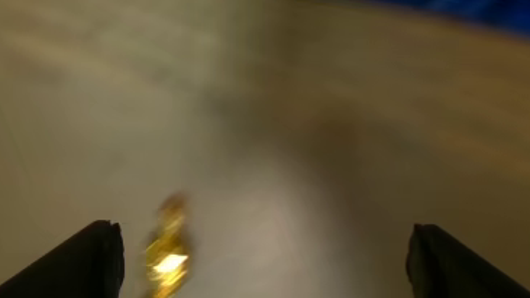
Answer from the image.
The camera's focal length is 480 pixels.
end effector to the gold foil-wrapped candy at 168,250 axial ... 8.3 cm
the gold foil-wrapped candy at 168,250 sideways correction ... left 5.0 cm
